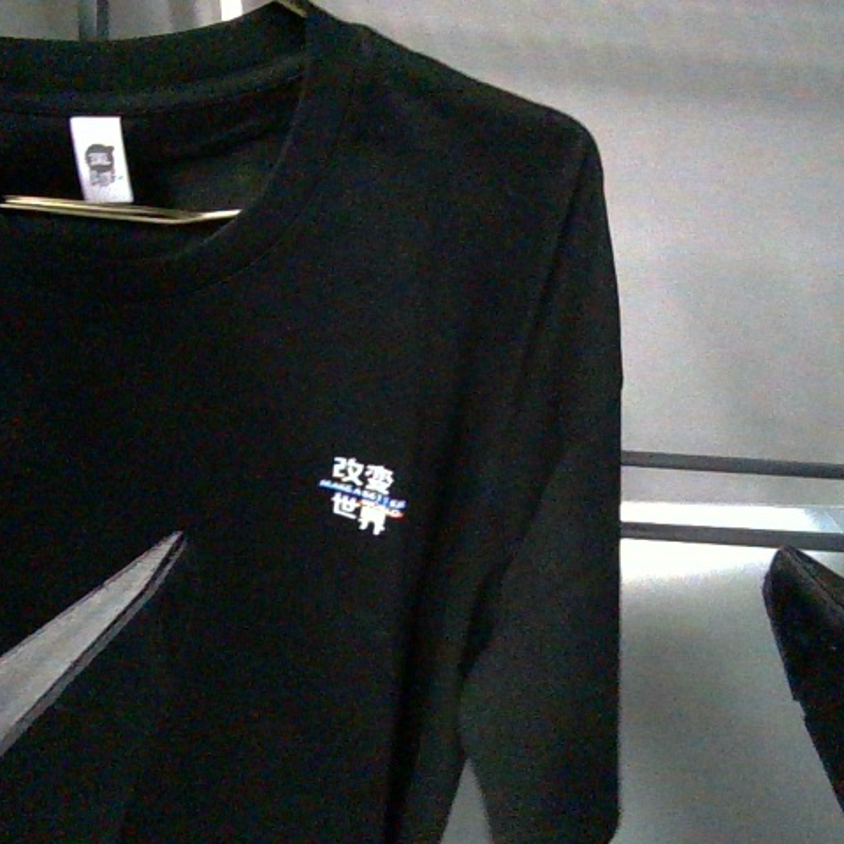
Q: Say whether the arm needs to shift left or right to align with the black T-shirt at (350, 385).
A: left
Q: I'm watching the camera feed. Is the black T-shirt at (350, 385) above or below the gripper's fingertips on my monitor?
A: above
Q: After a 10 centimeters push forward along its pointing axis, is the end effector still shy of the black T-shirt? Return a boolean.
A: true
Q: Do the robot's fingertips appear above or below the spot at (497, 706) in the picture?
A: above
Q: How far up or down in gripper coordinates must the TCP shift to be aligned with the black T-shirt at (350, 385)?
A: down: 6.1 centimeters
